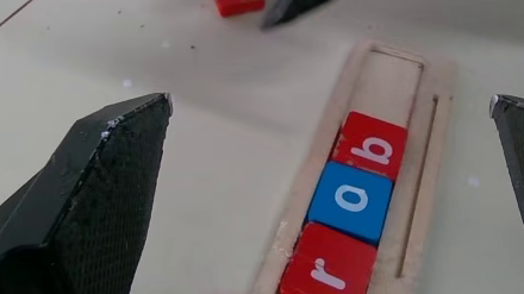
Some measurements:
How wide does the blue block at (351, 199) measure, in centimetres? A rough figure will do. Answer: Approximately 3 centimetres.
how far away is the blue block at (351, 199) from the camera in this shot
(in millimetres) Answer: Roughly 202 millimetres.
